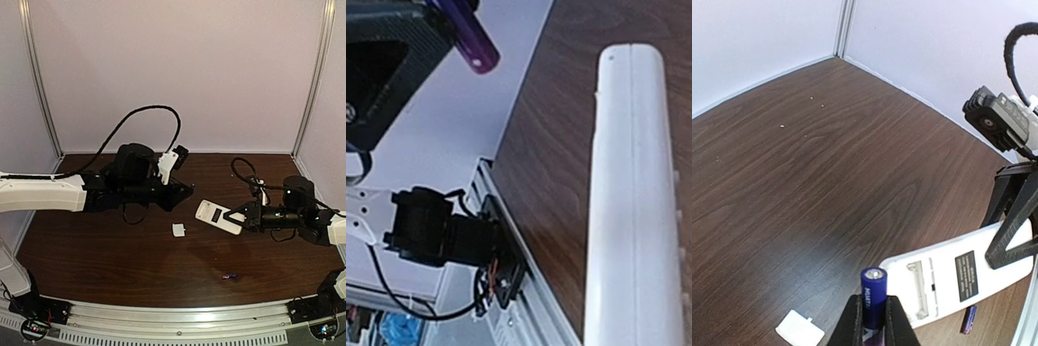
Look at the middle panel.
What distance is there between the remote control located at x=630, y=239 and point x=384, y=109 (cm)? No need to be exact. 12 centimetres
How far back from the lens is the remote control located at x=630, y=239 (cm)? No need to be exact. 9 centimetres
From where the camera stands, is point x=384, y=109 or point x=404, y=209 closer? Point x=384, y=109
What is the distance between the camera and point x=681, y=29 (cm)? No need to be exact. 39 centimetres
am i right that point x=634, y=25 is further from camera than point x=485, y=307
Reply YES or NO. NO
What depth does the camera see point x=559, y=177 at (cm)? No need to be exact. 55 centimetres
